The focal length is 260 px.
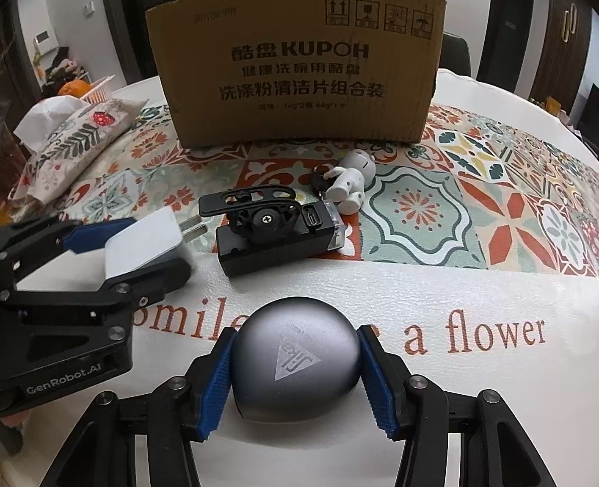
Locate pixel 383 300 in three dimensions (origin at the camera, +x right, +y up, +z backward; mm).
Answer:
(46, -30, -134)

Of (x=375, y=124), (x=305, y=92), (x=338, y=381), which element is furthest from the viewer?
(x=375, y=124)

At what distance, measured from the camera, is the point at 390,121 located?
202 millimetres

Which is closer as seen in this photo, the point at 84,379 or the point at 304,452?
the point at 84,379

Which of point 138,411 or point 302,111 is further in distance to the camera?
point 302,111

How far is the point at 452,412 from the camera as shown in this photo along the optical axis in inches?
2.33

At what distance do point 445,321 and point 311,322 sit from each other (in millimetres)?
81

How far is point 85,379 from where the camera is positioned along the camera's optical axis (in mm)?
59

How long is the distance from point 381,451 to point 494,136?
0.373m

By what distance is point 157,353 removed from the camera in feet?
0.389

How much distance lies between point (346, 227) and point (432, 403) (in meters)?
0.120

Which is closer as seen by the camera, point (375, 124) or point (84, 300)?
point (84, 300)

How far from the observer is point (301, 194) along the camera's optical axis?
0.183 m

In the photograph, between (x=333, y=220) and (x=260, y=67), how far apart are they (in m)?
0.135

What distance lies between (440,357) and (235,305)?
11.4 centimetres

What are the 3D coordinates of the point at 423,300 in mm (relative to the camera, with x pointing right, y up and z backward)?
(70, -31, -132)

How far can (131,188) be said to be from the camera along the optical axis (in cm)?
20.8

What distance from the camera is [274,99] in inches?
7.48

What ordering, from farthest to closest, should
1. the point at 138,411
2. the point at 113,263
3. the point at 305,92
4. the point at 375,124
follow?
the point at 375,124, the point at 305,92, the point at 113,263, the point at 138,411

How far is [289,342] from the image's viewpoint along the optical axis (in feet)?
0.310

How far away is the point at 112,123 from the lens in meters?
0.265

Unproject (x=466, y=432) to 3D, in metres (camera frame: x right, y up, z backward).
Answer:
(0.056, -0.060, -0.055)

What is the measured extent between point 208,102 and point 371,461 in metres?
0.266
